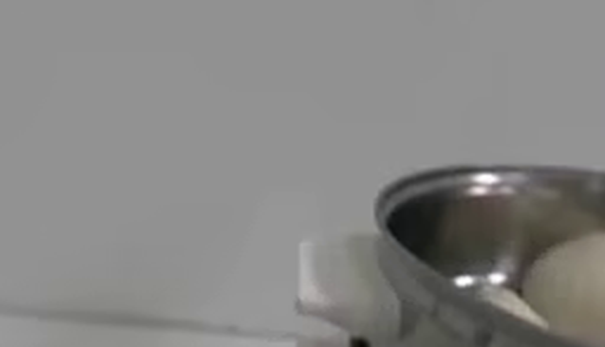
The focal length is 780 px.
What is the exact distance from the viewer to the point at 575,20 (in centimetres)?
63.8

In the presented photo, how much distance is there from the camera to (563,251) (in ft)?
1.452

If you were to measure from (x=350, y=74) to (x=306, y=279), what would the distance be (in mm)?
329

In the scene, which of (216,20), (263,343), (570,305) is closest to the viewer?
(570,305)

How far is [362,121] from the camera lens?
2.155 ft

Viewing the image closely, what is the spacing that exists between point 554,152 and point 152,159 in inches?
13.45

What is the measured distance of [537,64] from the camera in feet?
2.122

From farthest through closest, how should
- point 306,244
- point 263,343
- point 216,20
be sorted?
point 263,343 > point 216,20 > point 306,244

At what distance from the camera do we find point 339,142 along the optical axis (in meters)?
0.662

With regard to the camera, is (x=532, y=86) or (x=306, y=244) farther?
(x=532, y=86)

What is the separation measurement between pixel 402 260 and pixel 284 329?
1.342 feet

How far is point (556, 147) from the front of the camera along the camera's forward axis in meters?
0.666

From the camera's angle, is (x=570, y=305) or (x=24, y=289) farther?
(x=24, y=289)

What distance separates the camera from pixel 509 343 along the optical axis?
10.56 inches

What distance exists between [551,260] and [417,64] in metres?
0.249

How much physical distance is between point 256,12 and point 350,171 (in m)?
0.155

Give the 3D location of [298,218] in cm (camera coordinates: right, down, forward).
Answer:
(-0.4, 3.9, 67.8)

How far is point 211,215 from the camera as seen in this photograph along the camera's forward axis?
67.6cm

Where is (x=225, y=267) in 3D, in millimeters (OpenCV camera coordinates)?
(-69, 84, 689)

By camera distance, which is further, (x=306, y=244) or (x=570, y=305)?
(x=570, y=305)

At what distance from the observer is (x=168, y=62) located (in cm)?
64.0

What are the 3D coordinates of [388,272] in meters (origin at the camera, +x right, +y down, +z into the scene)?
(0.037, 0.043, 0.333)

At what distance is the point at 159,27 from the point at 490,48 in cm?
27.1
